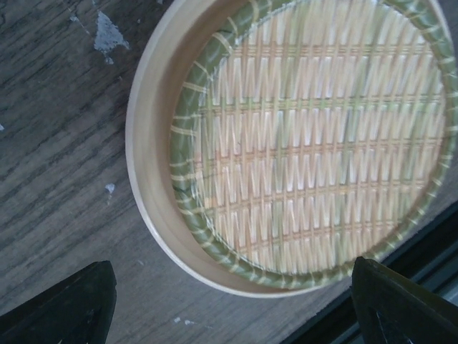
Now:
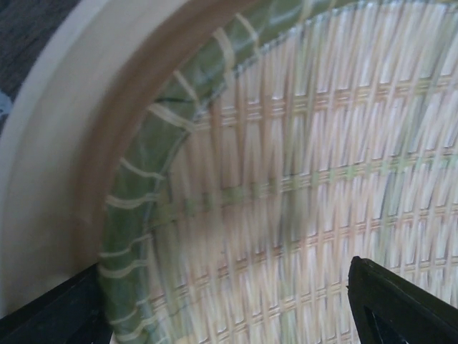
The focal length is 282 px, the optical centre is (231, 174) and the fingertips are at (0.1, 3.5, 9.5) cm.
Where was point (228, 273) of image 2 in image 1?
[240, 160]
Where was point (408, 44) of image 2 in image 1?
[357, 21]
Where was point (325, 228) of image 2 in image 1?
[305, 143]
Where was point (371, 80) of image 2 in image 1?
[335, 42]
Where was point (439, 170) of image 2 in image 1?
[381, 112]
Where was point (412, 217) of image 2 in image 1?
[365, 146]
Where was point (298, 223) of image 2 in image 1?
[287, 134]
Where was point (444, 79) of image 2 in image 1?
[381, 47]
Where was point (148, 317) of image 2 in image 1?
[191, 173]
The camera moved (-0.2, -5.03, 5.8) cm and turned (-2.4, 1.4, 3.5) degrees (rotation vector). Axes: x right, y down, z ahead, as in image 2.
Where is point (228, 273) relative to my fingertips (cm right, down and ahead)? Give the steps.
Same point in image 1: (240, 160)
Lens distortion: small
With the camera's turn undone = (240, 160) rotated by (2.4, -1.4, -3.5) degrees = (232, 148)
Disparity in y = 148 - 273 = -125 px
Pixels from centre = 148 - 174 = -26 px
Depth = (focal length · move down - pixels from centre · move ahead) / disparity = (282 · (-5.03) - (-26) · 5.8) / (-125) = (-1418.46 - (-150.8)) / (-125) = -1267.66 / (-125) = 10.1 cm
Right of the camera = (x - centre x) · depth / focal length = (228 - 231) · 10.1 / 282 = -0.1 cm
Down from the camera = (y - centre y) · depth / focal length = (273 - 174) · 10.1 / 282 = 3.5 cm
From the fingertips = (right, down, depth) - fingertips = (-0.1, 3.5, 10.1) - (0.1, 3.5, 9.5) = (-0.2, 0.0, 0.6) cm
Between the fingers? maybe
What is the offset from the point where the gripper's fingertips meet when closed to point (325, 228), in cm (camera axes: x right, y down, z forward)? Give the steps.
Same point in image 1: (305, 143)
Lens distortion: small
With the camera's turn undone = (305, 143) rotated by (2.4, -1.4, -3.5) degrees = (296, 127)
Disparity in y = 127 - 228 = -101 px
Pixels from centre = 127 - 174 = -47 px
Depth = (focal length · move down - pixels from centre · move ahead) / disparity = (282 · (-5.03) - (-47) · 5.8) / (-101) = (-1418.46 - (-272.6)) / (-101) = -1145.86 / (-101) = 11.3 cm
Right of the camera = (x - centre x) · depth / focal length = (325 - 231) · 11.3 / 282 = 3.8 cm
Down from the camera = (y - centre y) · depth / focal length = (228 - 174) · 11.3 / 282 = 2.2 cm
From the fingertips = (right, down, depth) - fingertips = (3.8, 2.2, 11.3) - (0.1, 3.5, 9.5) = (3.7, -1.3, 1.8) cm
Between the fingers? no
